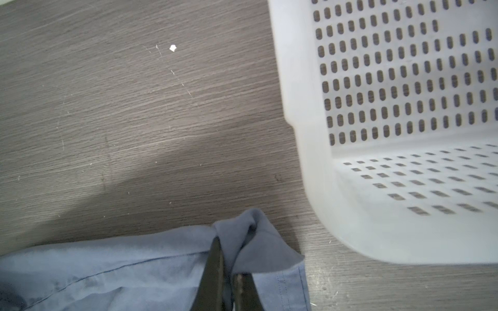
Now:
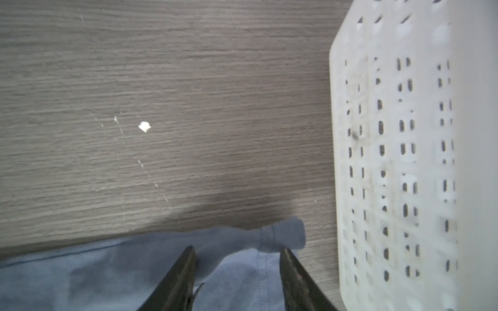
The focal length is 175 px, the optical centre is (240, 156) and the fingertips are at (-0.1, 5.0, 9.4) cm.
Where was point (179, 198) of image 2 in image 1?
[197, 91]
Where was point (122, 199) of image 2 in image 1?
[164, 96]
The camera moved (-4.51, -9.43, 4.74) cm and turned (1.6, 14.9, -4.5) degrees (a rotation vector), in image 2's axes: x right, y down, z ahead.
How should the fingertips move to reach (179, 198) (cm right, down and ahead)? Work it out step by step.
In image 1: (197, 91)
Lens distortion: small
With the camera's turn undone = (197, 91) rotated by (-1.6, -14.9, 4.5) degrees = (151, 85)
Parallax in y = 85 − 198 = -113 px
Pixels from centre = 85 − 156 = -71 px
Depth = (focal length × move down − pixels from centre × move ahead) / parallax = (175 × (-9.43) − (-71) × 4.74) / (-113) = (-1650.25 − (-336.54)) / (-113) = -1313.71 / (-113) = 11.6 cm
Right of the camera ≈ -4.1 cm
Down from the camera ≈ 2.6 cm
From the fingertips = (right, down, depth) − fingertips = (-4.1, 2.6, 11.6) − (-0.1, 5.0, 9.4) = (-4.0, -2.4, 2.2) cm
Would closing now pinch that exact spot? no
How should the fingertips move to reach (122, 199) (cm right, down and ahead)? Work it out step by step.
In image 1: (164, 96)
Lens distortion: small
With the camera's turn undone = (164, 96) rotated by (-1.6, -14.9, 4.5) degrees = (109, 84)
Parallax in y = 84 − 199 = -115 px
Pixels from centre = 84 − 156 = -72 px
Depth = (focal length × move down − pixels from centre × move ahead) / parallax = (175 × (-9.43) − (-72) × 4.74) / (-115) = (-1650.25 − (-341.28)) / (-115) = -1308.97 / (-115) = 11.4 cm
Right of the camera = (x − centre x) × depth / focal length = (122 − 240) × 11.4 / 175 = -7.7 cm
Down from the camera = (y − centre y) × depth / focal length = (199 − 156) × 11.4 / 175 = 2.8 cm
From the fingertips = (right, down, depth) − fingertips = (-7.7, 2.8, 11.4) − (-0.1, 5.0, 9.4) = (-7.6, -2.2, 2.0) cm
Would closing now pinch that exact spot? no
